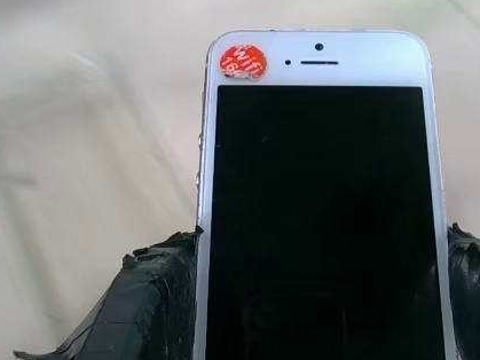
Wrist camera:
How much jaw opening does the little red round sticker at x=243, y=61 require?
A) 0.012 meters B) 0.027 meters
A
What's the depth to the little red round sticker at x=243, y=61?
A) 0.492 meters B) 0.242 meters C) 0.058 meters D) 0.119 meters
D
